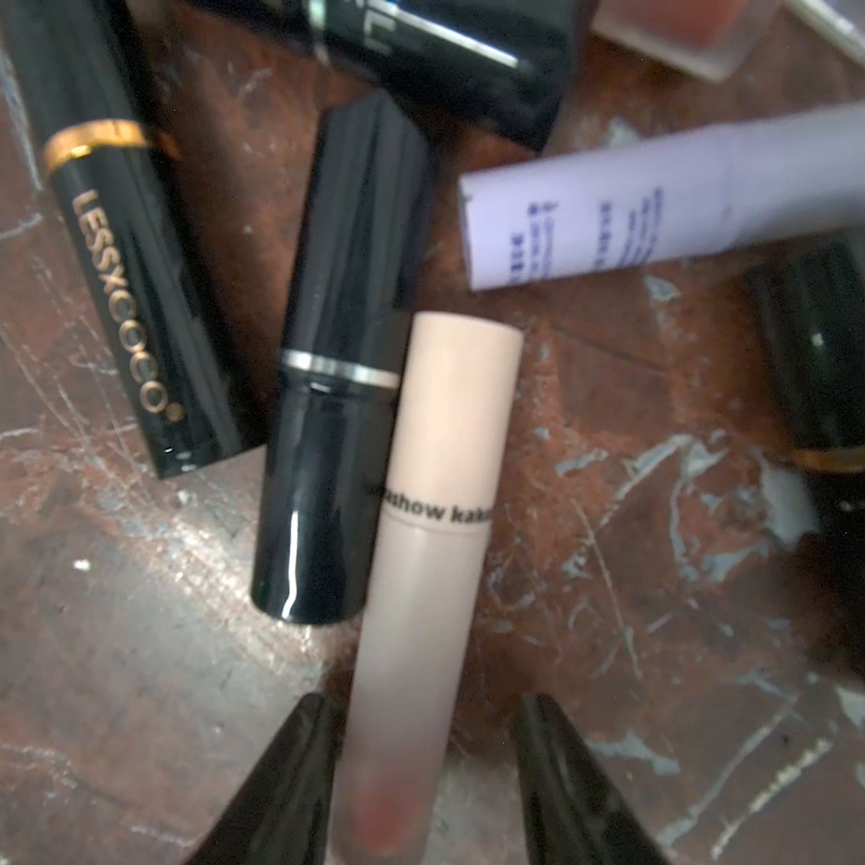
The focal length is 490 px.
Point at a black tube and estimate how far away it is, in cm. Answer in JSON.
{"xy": [71, 40], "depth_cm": 7.3}
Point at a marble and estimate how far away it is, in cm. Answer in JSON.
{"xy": [22, 680], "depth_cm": 10.2}
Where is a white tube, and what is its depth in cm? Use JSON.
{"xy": [705, 190], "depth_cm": 7.1}
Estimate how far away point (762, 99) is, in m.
0.083
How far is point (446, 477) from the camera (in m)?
0.076
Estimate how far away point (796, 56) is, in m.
0.082
